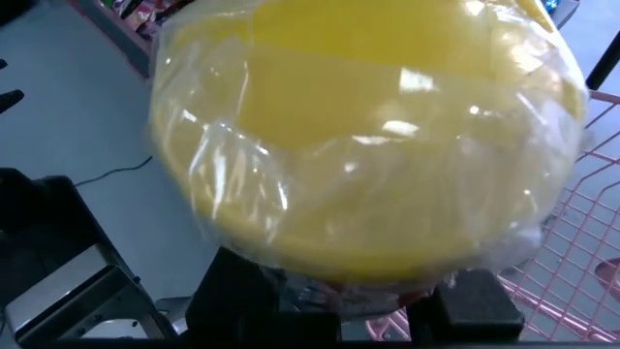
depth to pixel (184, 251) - 1.12 m.
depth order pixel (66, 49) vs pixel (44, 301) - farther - Pixel (66, 49).
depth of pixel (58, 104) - 1.69 m.
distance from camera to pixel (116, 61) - 1.75 m.
